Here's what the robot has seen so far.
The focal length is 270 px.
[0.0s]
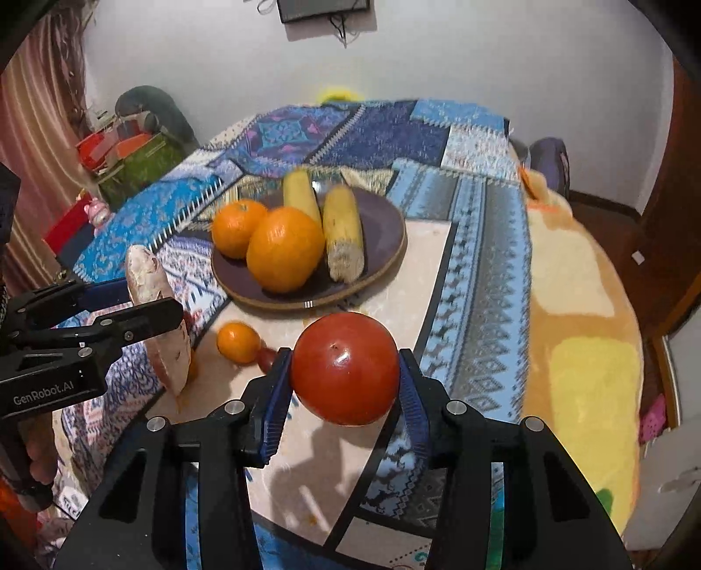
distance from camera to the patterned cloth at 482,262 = 22 centimetres
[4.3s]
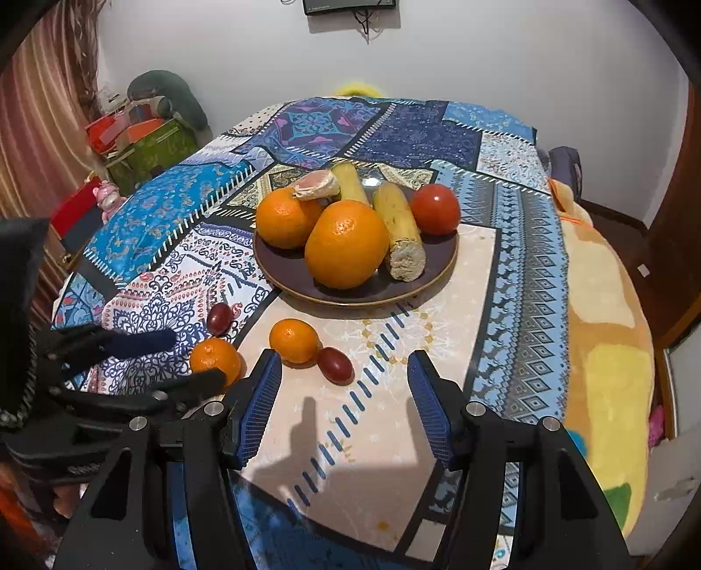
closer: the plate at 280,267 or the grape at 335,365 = The grape
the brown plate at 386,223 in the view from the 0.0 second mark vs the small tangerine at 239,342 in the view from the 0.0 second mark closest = The small tangerine
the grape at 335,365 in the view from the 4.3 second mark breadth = 2 centimetres
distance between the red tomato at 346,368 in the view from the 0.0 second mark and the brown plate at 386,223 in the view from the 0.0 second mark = 19 centimetres
